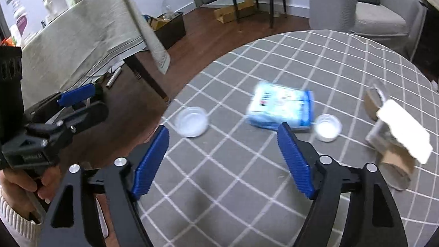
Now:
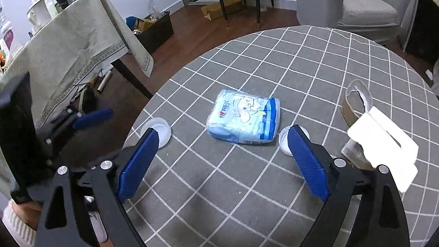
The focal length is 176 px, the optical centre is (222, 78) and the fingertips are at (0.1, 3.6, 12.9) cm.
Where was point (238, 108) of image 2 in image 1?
[277, 98]
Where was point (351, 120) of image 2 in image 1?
[373, 112]
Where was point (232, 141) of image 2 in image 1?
[272, 128]
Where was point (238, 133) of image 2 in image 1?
[279, 120]
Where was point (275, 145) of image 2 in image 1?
[311, 132]
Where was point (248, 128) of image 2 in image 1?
[289, 115]
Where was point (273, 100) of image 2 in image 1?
[308, 92]
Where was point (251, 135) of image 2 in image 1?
[291, 122]
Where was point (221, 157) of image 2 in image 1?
[261, 144]
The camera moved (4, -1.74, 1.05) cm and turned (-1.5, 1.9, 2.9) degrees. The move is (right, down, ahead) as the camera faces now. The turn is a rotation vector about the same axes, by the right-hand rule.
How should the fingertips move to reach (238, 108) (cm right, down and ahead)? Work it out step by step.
In image 1: (277, 98)
Lens distortion: too large to triangulate
Estimated depth ≈ 18.1 cm
Right of the camera = (x − centre x) × depth / focal length = (238 − 222) × 18.1 / 176 = 1.6 cm
Down from the camera = (y − centre y) × depth / focal length = (108 − 78) × 18.1 / 176 = 3.1 cm
From the fingertips = (right, down, depth) − fingertips = (1.6, 3.1, 18.1) − (0.1, 3.6, 12.9) = (1.5, -0.5, 5.2) cm
If I closed now, would that point be between the fingertips? no
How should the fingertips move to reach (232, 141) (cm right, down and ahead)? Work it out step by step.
In image 1: (272, 128)
Lens distortion: too large to triangulate
Estimated depth ≈ 17.4 cm
Right of the camera ≈ 1.1 cm
Down from the camera ≈ 6.5 cm
From the fingertips = (right, down, depth) − fingertips = (1.1, 6.5, 17.4) − (0.1, 3.6, 12.9) = (1.0, 2.9, 4.5) cm
If I closed now, would that point be between the fingertips? no
